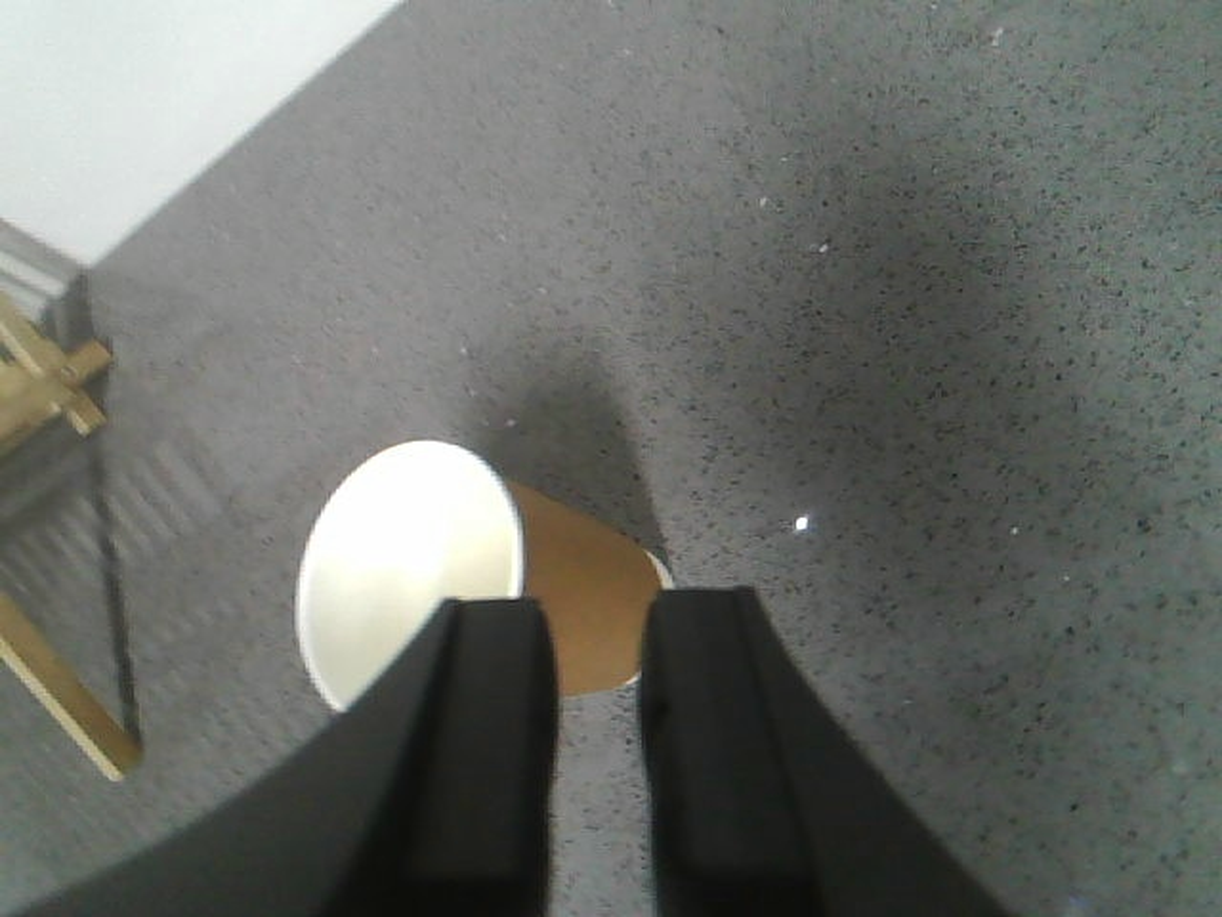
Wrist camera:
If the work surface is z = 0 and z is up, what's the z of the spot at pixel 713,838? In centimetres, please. 27.1 cm.
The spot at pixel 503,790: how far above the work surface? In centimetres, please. 28.0 cm.
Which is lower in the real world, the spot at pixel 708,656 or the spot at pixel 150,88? The spot at pixel 150,88.
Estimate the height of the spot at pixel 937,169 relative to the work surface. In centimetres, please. 0.0 cm.
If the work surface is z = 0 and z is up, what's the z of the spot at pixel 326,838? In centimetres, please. 29.6 cm.
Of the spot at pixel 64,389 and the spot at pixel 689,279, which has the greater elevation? The spot at pixel 64,389.
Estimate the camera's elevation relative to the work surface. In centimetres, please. 34.8 cm.
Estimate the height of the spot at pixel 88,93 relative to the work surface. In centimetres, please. 9.6 cm.
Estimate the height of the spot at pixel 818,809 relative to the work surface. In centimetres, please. 26.7 cm.
